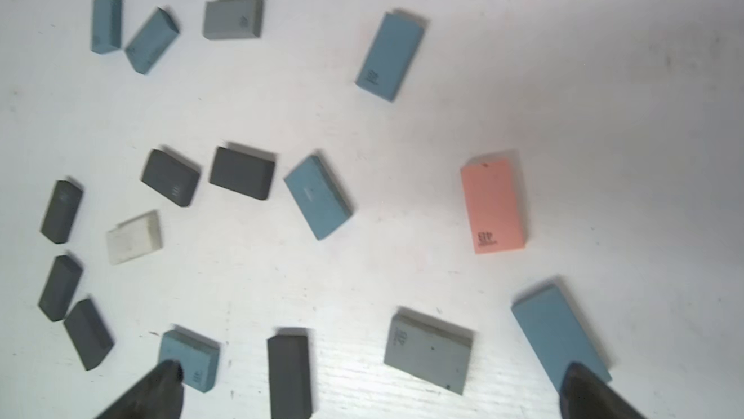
To separate the grey eraser @ x=234, y=16 from the blue eraser @ x=546, y=318 by inserting the gripper between them, on which side of the blue eraser @ x=546, y=318 does it enter in the image, right or left? Left
Turning the picture a quarter turn counterclockwise, is the blue eraser @ x=546, y=318 then below or above the white eraser @ x=133, y=238? Above
Does `assert z(the blue eraser @ x=546, y=318) <= z(the white eraser @ x=133, y=238)` pass, with z the distance along the camera's optical axis? Yes
Is a right pan the correct fix for the white eraser @ x=133, y=238 being off-centre? No
Would choosing the pink eraser @ x=486, y=177 be an error if the request was for whichever of the pink eraser @ x=486, y=177 and the grey eraser @ x=234, y=16 is further left in the image? Yes
